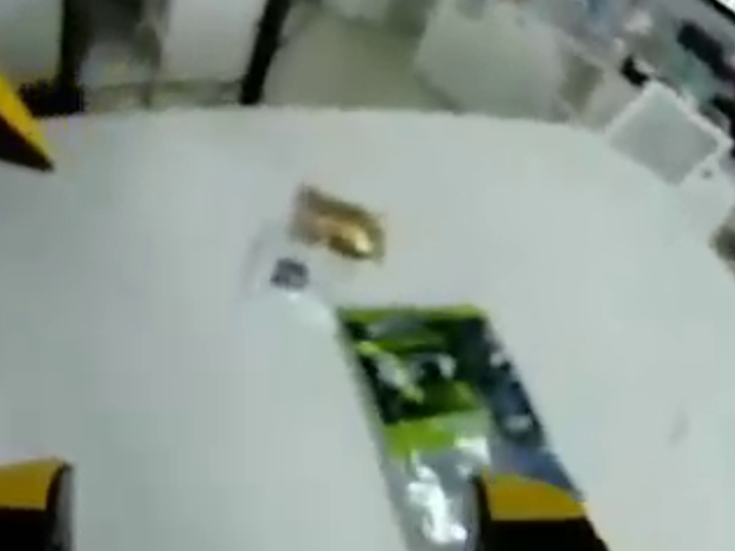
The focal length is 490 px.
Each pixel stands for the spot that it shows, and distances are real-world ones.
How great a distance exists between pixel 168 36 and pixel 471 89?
167.6 centimetres

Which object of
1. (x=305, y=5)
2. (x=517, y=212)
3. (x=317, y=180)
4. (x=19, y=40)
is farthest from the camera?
(x=305, y=5)

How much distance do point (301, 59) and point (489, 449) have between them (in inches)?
98.19

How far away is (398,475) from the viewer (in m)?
0.236

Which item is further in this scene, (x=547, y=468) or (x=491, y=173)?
(x=491, y=173)

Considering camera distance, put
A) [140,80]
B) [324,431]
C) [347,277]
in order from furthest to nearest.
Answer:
1. [140,80]
2. [347,277]
3. [324,431]

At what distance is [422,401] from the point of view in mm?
274

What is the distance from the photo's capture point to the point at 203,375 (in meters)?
0.229

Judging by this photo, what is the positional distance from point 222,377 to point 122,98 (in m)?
1.527

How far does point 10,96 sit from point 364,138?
0.363m

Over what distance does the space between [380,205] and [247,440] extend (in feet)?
0.759

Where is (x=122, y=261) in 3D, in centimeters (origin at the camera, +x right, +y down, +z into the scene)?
(-13.7, -0.7, 25.4)

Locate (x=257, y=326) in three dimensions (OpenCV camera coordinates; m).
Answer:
(-0.059, 0.028, 0.264)

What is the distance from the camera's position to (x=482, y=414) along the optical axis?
28.5 cm

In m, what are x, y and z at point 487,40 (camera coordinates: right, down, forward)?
(0.690, -1.222, 2.390)

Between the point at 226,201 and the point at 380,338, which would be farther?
the point at 226,201

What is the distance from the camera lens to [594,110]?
87.39 inches

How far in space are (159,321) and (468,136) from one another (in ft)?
1.499

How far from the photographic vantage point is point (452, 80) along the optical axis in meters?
2.615

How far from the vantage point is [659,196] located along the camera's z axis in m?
0.819

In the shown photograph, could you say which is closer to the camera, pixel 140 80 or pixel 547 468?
pixel 547 468

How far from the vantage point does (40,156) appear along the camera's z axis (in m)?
0.142

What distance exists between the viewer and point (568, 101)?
2.267 metres
